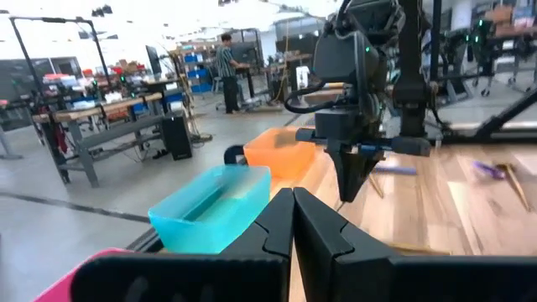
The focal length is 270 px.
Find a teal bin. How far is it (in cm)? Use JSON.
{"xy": [205, 214], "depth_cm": 48.6}
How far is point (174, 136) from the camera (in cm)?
365.1
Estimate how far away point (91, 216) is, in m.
2.477
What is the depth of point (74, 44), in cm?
436.2
